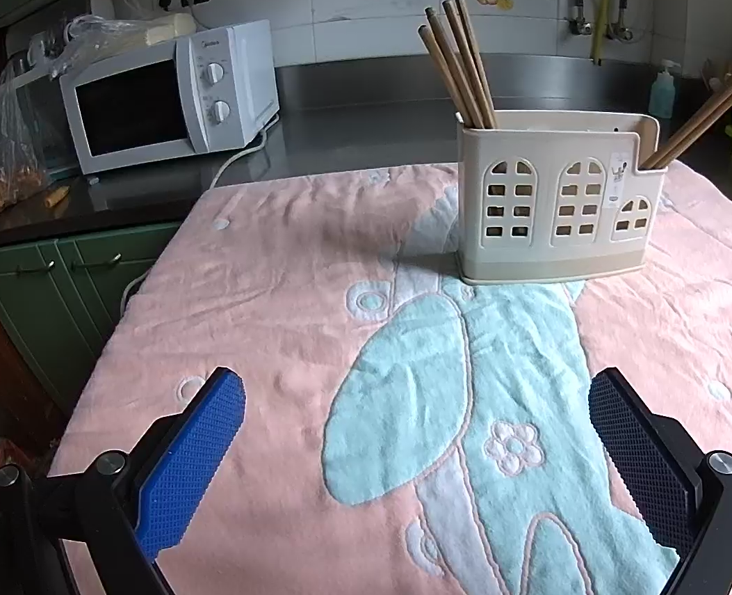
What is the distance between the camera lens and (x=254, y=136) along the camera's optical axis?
2.685 feet

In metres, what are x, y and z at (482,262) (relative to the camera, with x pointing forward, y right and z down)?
(0.369, 0.103, -0.031)

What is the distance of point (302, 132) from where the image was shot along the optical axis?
2.844ft

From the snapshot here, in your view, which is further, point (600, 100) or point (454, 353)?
point (600, 100)

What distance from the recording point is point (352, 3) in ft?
2.950

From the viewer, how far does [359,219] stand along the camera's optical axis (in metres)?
0.498

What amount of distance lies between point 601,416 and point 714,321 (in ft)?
1.035

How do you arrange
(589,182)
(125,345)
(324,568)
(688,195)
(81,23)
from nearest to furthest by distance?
(324,568) < (589,182) < (125,345) < (688,195) < (81,23)

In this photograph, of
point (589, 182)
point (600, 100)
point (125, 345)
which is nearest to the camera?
point (589, 182)

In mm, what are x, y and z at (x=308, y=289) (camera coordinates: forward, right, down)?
(398, -53, -7)

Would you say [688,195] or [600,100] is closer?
[688,195]

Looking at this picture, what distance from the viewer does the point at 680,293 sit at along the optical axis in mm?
326

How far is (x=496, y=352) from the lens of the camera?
31.2cm

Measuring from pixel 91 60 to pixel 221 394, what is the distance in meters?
0.923

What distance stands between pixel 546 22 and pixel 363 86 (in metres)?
0.538

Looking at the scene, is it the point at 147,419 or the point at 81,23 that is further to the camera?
the point at 81,23

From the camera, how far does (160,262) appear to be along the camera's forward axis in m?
0.466

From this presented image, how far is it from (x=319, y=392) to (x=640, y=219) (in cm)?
31.8

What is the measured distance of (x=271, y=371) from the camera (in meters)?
0.322

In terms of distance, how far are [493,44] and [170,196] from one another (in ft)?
2.889

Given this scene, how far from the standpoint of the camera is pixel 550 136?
286 mm

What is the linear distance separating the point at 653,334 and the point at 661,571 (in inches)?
7.98

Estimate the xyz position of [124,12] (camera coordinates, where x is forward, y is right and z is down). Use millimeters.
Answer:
(798, -662, -700)
